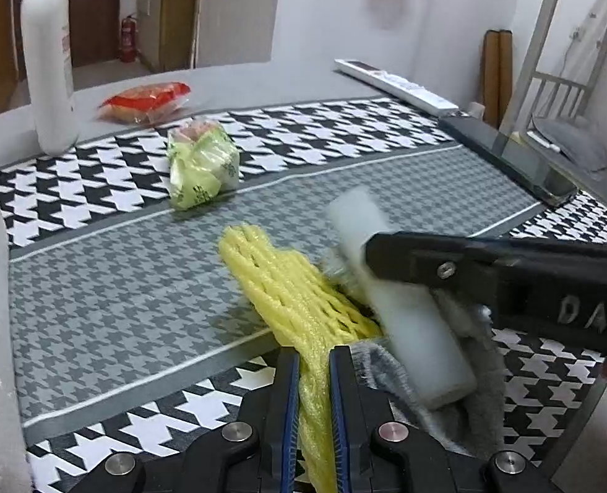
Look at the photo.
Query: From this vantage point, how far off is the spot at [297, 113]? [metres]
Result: 0.362m
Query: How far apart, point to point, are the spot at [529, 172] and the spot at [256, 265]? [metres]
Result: 0.312m
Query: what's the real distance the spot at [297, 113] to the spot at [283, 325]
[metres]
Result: 0.285m
